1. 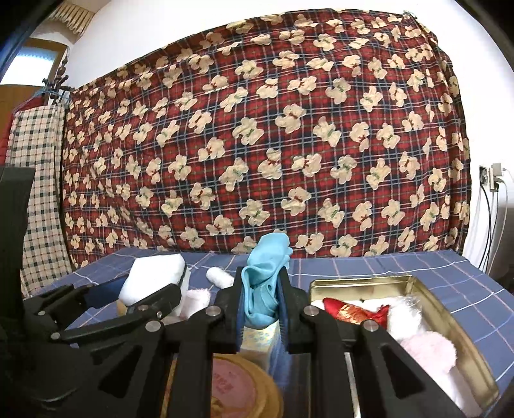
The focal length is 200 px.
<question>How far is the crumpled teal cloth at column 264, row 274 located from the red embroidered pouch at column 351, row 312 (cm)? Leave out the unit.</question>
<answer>16.9</answer>
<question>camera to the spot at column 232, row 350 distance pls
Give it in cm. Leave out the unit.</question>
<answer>6.5</answer>
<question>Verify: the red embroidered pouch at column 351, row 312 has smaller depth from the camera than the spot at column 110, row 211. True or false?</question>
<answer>true</answer>
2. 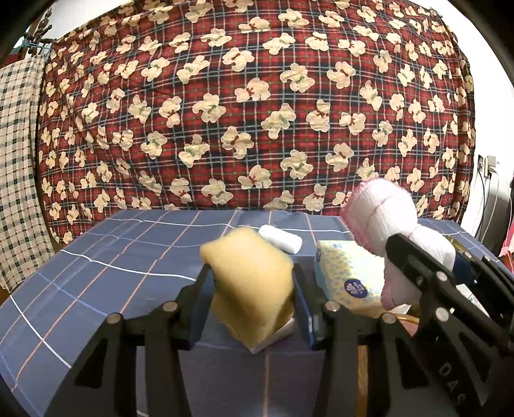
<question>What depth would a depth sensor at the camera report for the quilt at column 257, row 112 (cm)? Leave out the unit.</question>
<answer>38.1</answer>
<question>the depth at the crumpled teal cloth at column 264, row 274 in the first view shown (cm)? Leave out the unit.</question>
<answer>10.8</answer>
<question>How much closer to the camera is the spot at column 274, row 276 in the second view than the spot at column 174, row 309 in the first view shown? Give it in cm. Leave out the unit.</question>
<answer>3.4</answer>
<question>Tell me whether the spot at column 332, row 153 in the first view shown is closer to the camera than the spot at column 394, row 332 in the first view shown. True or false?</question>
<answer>false</answer>
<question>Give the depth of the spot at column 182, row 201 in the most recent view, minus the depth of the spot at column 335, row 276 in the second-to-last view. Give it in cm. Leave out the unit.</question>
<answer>9.5</answer>
